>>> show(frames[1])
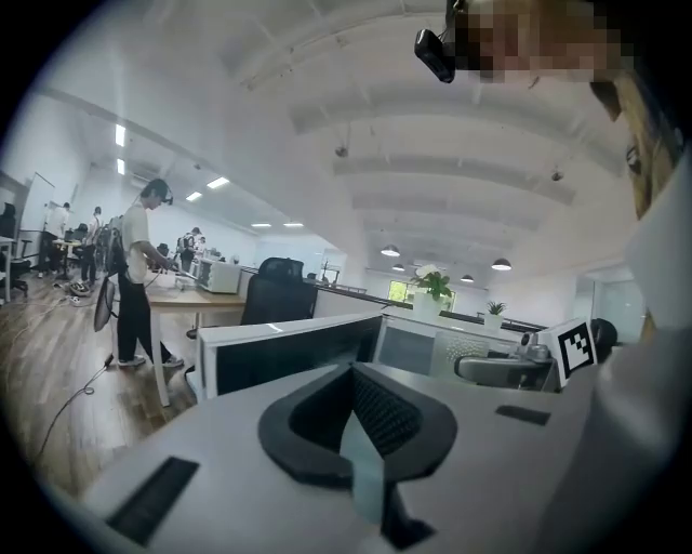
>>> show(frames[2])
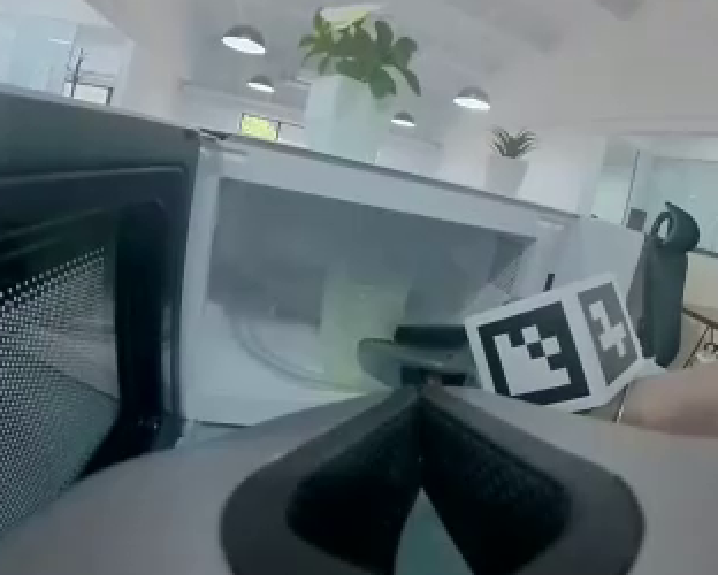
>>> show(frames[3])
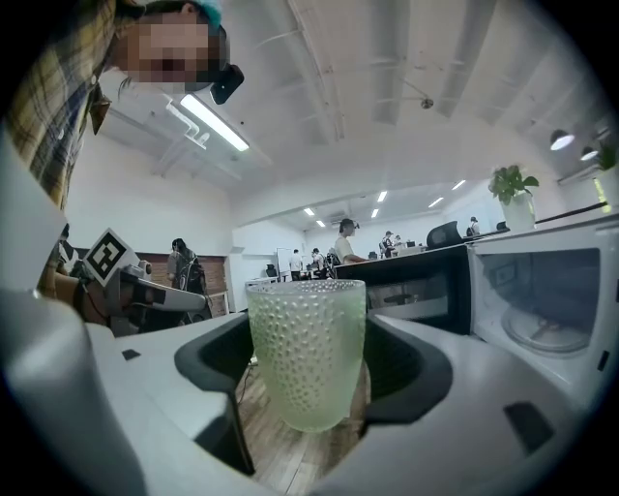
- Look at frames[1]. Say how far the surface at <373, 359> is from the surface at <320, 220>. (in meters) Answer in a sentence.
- I get 3.84 metres.
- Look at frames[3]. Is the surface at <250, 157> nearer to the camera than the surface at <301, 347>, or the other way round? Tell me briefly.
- Closer: the surface at <301, 347>
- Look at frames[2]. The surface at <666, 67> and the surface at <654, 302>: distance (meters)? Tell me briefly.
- roughly 3.15 metres
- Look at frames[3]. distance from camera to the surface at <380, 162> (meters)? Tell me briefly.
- Maybe 2.51 metres.
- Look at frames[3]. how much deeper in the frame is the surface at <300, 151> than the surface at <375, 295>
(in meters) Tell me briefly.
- Approximately 2.51 metres.
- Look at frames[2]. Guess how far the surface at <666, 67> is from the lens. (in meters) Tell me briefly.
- Maybe 2.16 metres.
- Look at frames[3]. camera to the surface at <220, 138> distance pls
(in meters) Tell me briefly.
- Approximately 1.94 metres.
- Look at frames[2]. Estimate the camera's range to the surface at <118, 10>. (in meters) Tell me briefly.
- Depth: 2.69 metres.
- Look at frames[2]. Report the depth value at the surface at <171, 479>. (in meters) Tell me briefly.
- Roughly 0.06 metres from the viewpoint.
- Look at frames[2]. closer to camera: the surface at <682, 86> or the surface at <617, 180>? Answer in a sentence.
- The surface at <682, 86> is nearer the lens.
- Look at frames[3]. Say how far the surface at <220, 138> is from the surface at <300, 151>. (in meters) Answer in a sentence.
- They're about 1.63 metres apart.
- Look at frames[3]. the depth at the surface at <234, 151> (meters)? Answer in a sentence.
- I'd say 2.33 metres.
